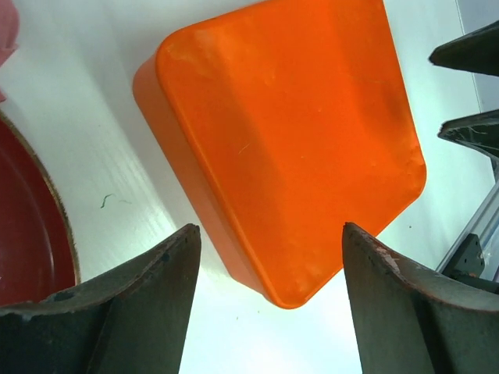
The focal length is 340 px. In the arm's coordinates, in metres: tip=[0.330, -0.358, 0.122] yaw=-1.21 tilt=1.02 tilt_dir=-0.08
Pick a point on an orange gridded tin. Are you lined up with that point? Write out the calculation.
Orange gridded tin: at (270, 96)
Spot straight below the gripper: (217, 220)
Error right in the picture ~ 0.032 m
Error up in the picture ~ 0.073 m
Picture right, in the arm's axes = (cos(yaw), sin(yaw)) = (cos(-1.21), sin(-1.21)) = (0.353, -0.936)
Picture up, in the arm's axes = (-sin(yaw), cos(yaw)) = (0.936, 0.353)
Move = error right * picture right + error up * picture up = 0.032 * (0.353, -0.936) + 0.073 * (0.936, 0.353) = (0.080, -0.004) m
New position = tip + move = (0.330, -0.358) + (0.080, -0.004) = (0.410, -0.362) m
Distance to move = sqrt(0.080**2 + (-0.004)**2) = 0.080 m
Lined up (within 0.02 m)? 0.080 >= 0.02, so no
